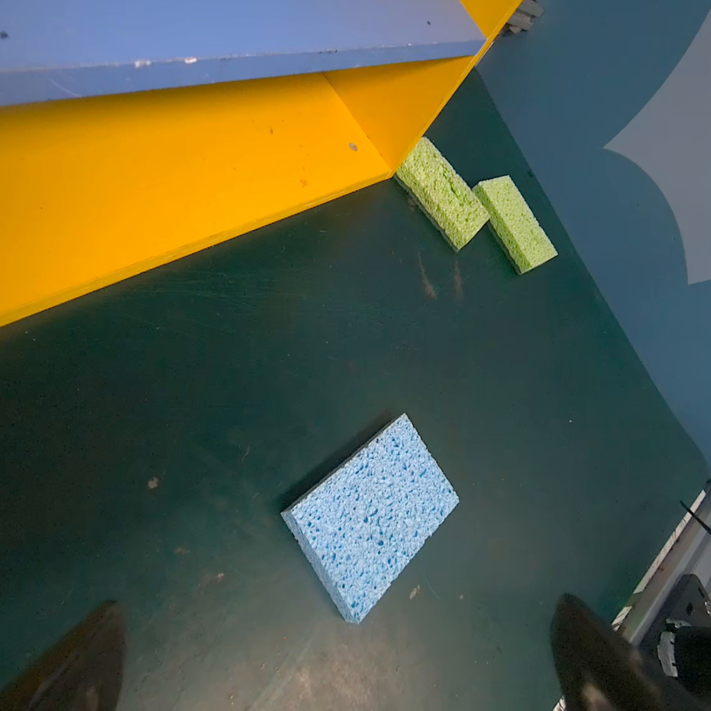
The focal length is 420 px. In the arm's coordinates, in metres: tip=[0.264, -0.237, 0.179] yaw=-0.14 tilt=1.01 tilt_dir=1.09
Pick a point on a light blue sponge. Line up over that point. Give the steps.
Light blue sponge: at (370, 517)
Where the gripper would land: (184, 604)
Offset right in the image ≈ 0.109 m
Offset up in the image ≈ 0.046 m
Image right, in the arm's axes = (cos(yaw), sin(yaw)) = (cos(-0.14), sin(-0.14)) = (0.990, -0.140)
Image up, in the arm's axes = (-sin(yaw), cos(yaw)) = (0.140, 0.990)
Move = offset right × image right + offset up × image up = 0.109 × (0.990, -0.140) + 0.046 × (0.140, 0.990) = (0.114, 0.030) m
Target = tip + move = (0.264, -0.237) + (0.114, 0.030) = (0.378, -0.207) m
Length of the move = √(0.114² + 0.030²) = 0.118 m
Lined up before moving (within 0.02 m)? 0.118 ≥ 0.02, so no
